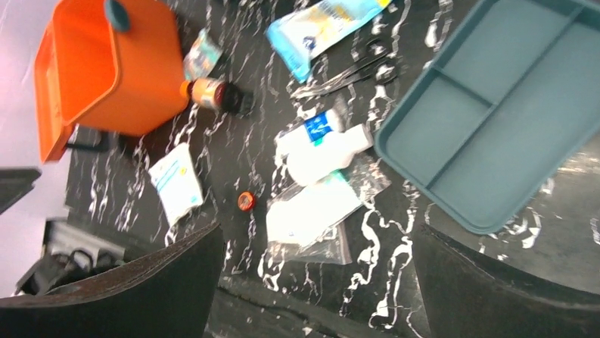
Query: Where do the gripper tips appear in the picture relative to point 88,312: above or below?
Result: Above
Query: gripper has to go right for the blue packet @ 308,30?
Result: No
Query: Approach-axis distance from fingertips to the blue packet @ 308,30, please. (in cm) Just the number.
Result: 33.6
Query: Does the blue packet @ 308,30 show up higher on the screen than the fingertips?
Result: Yes
